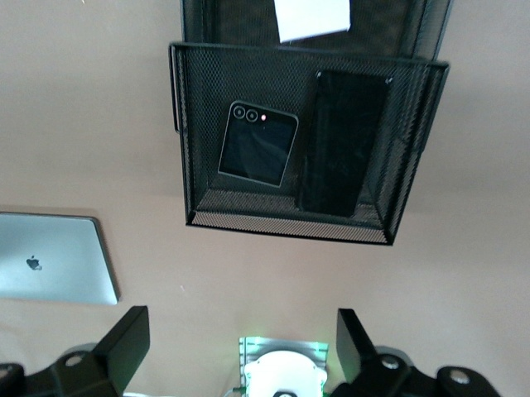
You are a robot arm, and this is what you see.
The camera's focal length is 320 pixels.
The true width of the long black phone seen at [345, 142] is 66 mm.
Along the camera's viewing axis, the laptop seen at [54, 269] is 645 mm out.
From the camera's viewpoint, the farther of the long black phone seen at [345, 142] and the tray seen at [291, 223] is the tray.
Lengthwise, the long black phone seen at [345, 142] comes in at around 153 mm.
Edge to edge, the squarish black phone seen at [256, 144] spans 71 mm.
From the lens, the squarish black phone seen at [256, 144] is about 343 mm away.
